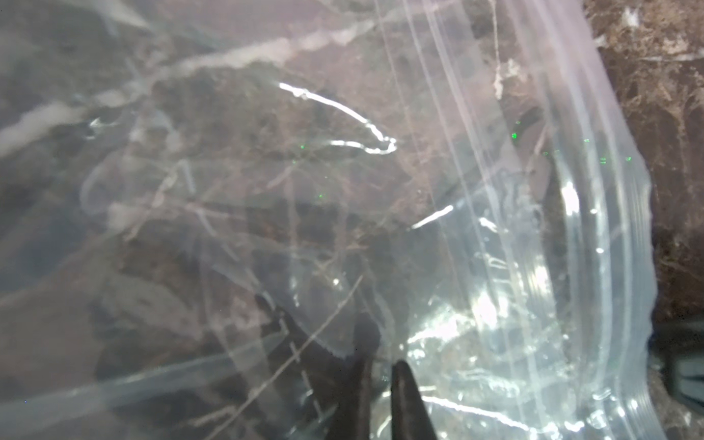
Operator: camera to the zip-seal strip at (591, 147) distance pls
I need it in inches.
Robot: 4.1 in.
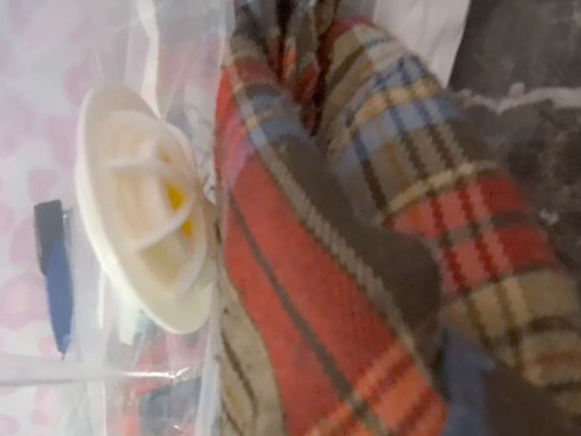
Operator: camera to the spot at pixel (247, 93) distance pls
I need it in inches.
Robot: 4.8 in.
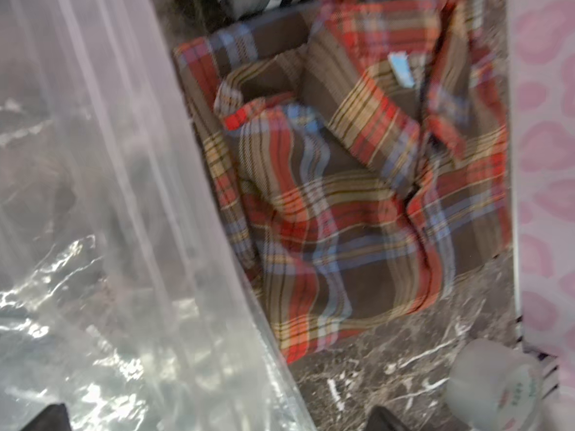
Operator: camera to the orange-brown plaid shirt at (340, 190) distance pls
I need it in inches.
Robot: 10.0 in.
